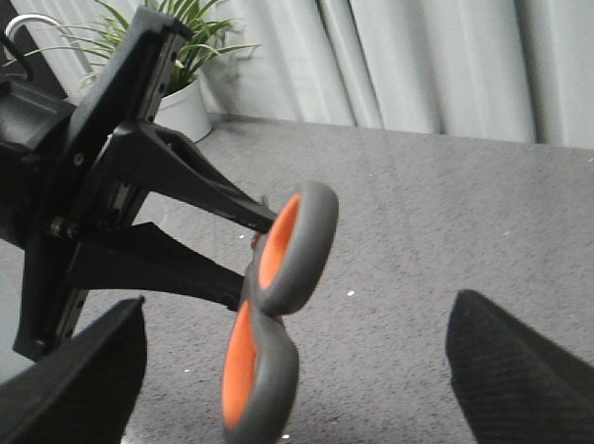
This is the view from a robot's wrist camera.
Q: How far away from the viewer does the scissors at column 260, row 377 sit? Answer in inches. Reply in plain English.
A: Looks like 4.6 in.
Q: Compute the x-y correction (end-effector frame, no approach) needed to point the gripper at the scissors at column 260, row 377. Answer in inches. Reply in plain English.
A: It needs 0.4 in to the left and 0.4 in down.
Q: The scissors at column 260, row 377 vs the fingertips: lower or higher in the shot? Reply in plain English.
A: The scissors at column 260, row 377 is lower in the shot.
